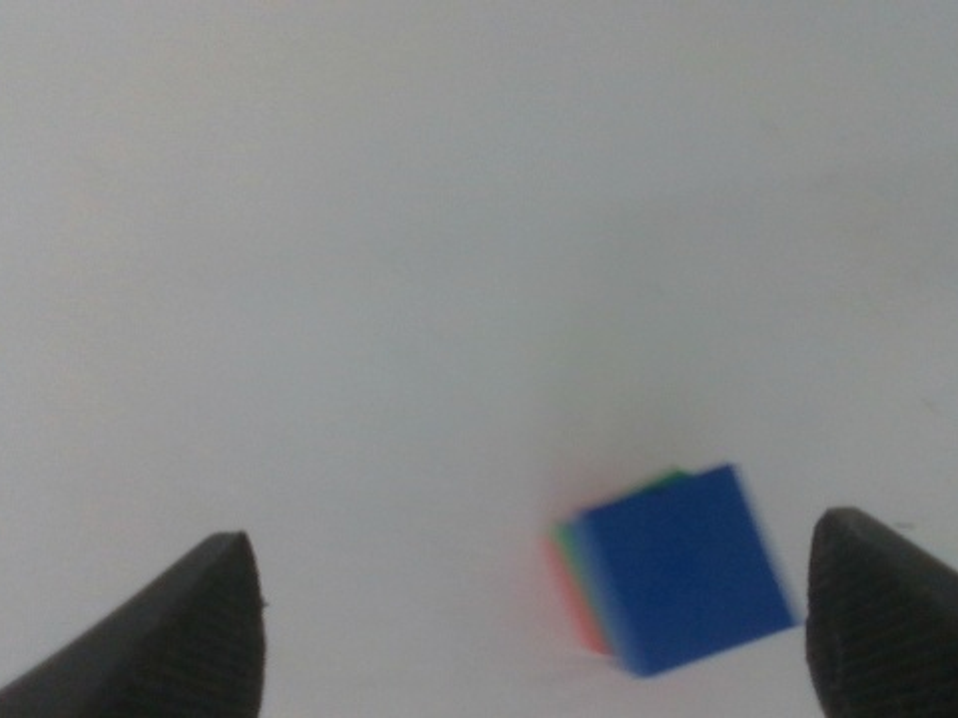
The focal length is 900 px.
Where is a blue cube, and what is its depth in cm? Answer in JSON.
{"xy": [687, 569], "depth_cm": 26.9}
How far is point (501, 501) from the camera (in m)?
0.41
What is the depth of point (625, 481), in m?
0.42
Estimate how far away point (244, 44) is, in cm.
46.2
